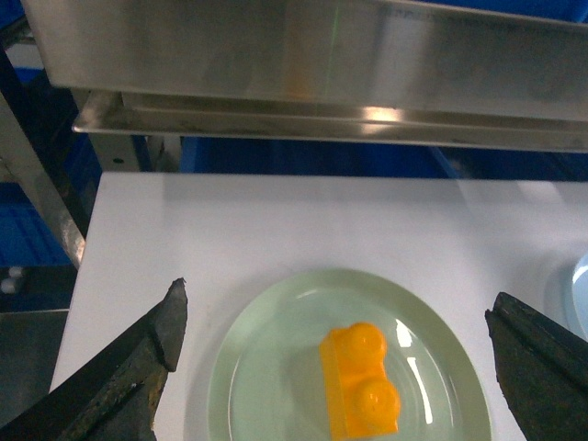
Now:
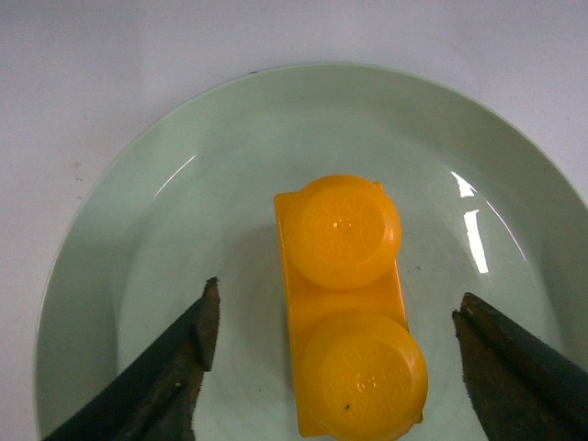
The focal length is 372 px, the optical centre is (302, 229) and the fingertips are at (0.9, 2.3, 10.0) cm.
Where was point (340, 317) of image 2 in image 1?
[363, 380]
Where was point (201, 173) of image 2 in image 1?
[277, 317]
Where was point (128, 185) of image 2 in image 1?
[246, 321]
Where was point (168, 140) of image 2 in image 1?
[266, 300]
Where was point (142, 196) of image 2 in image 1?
[250, 327]
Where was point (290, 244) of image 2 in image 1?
[347, 347]
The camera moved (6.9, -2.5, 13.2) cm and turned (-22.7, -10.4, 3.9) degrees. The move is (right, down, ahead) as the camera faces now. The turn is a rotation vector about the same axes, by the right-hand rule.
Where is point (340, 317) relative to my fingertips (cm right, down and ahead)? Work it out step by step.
In image 1: (363, 380)
Lens distortion: small
With the camera's turn undone = (363, 380) rotated by (22.7, 10.4, -3.9) degrees = (434, 221)
Parallax in y = 221 − 317 = -96 px
Pixels from centre = 221 − 229 = -8 px
Depth = (focal length × move down − pixels from centre × move ahead) ÷ parallax = (372 × (-2.5) − (-8) × 13.2) ÷ (-96) = (-930 − (-105.6)) ÷ (-96) = -824.4 ÷ (-96) = 8.6 cm
Right of the camera = (x − centre x) × depth ÷ focal length = (340 − 302) × 8.6 ÷ 372 = 0.9 cm
Down from the camera = (y − centre y) × depth ÷ focal length = (317 − 229) × 8.6 ÷ 372 = 2.0 cm
Offset = (right, down, depth) − fingertips = (0.9, 2.0, 8.6) − (0.9, 2.3, 10.0) = (0.0, -0.3, -1.4) cm
Between the fingers? yes
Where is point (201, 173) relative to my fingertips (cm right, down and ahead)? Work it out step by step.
In image 1: (277, 317)
Lens distortion: small
With the camera's turn undone = (277, 317) rotated by (22.7, 10.4, -3.9) degrees = (346, 166)
Parallax in x = 346 − 201 = 145 px
Pixels from centre = 346 − 302 = 44 px
Depth = (focal length × move right − pixels from centre × move ahead) ÷ parallax = (372 × 6.9 − 44 × 13.2) ÷ 145 = (2566.8 − 580.8) ÷ 145 = 1986 ÷ 145 = 13.7 cm
Right of the camera = (x − centre x) × depth ÷ focal length = (201 − 302) × 13.7 ÷ 372 = -3.7 cm
Down from the camera = (y − centre y) × depth ÷ focal length = (173 − 229) × 13.7 ÷ 372 = -2.1 cm
Offset = (right, down, depth) − fingertips = (-3.7, -2.1, 13.7) − (0.9, 2.3, 10.0) = (-4.6, -4.4, 3.7) cm
Between the fingers? no
